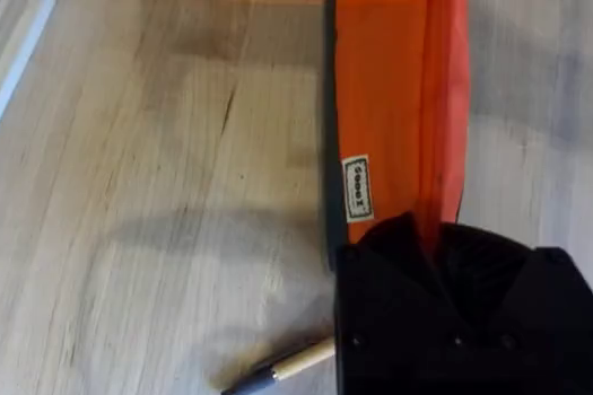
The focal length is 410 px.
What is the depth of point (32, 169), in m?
0.254
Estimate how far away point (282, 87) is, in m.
0.283
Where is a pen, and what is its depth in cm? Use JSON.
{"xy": [278, 370], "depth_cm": 24.4}
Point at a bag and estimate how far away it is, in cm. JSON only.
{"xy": [391, 102], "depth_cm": 21.4}
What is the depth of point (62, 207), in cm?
25.3
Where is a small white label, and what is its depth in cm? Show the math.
Location: (356, 187)
Endpoints: (354, 156), (360, 221)
Size in pixels = √((360 − 354)² + (221 − 156)²) = 65 px
Actual size ≈ 3.7 cm
Distance = focal length × actual size ÷ size in pixels = 410 × 3.7 ÷ 65 = 23.3 cm
